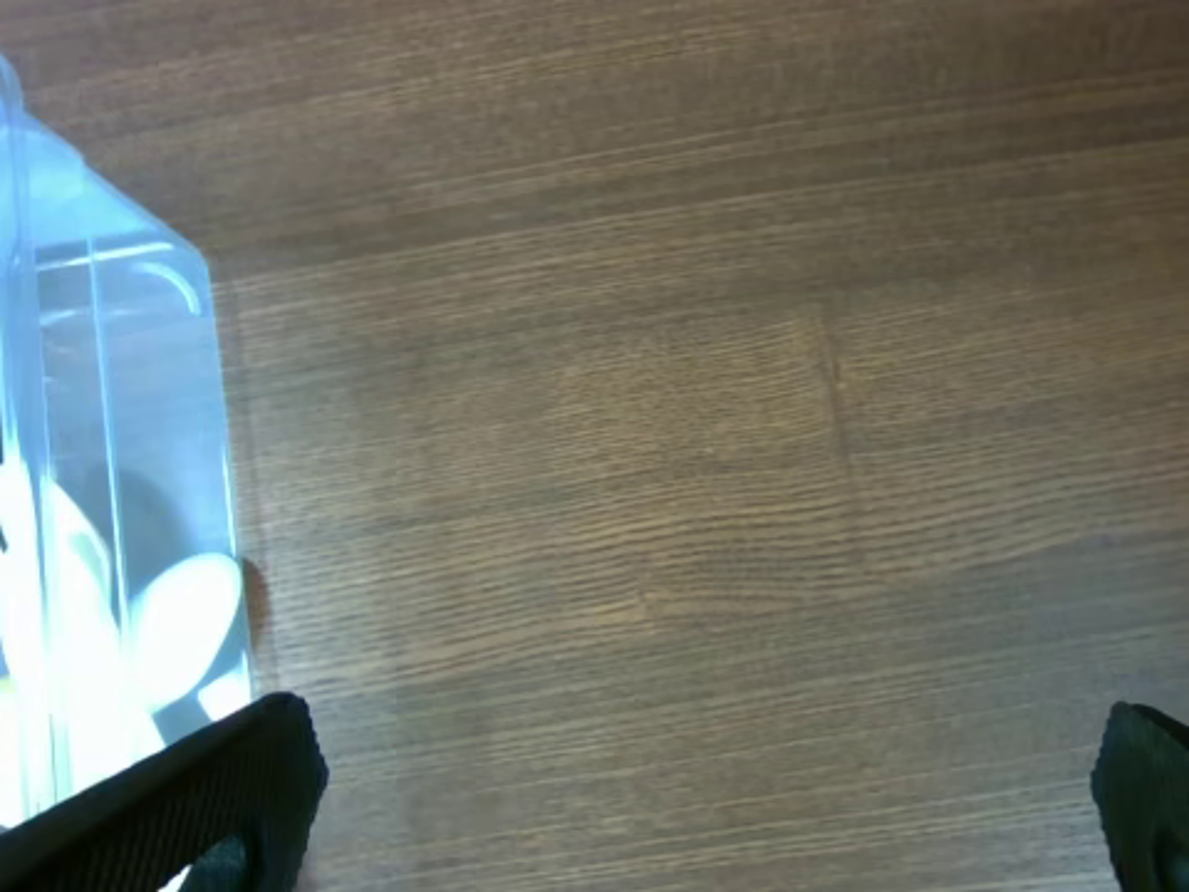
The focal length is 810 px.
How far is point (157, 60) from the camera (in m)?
0.302
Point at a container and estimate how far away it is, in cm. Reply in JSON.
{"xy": [82, 605], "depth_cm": 24.2}
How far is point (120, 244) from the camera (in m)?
0.274
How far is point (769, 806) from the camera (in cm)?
25.8
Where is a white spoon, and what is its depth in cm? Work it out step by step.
Location: (182, 615)
Opposite edges: (134, 605), (220, 648)
Apparent size = sqrt((220 - 134)**2 + (648 - 605)**2) = 96 px
Actual size ~ 3.0 cm
Distance from the camera = focal length * actual size / apparent size = 810 * 3.0 / 96 = 25.3 cm
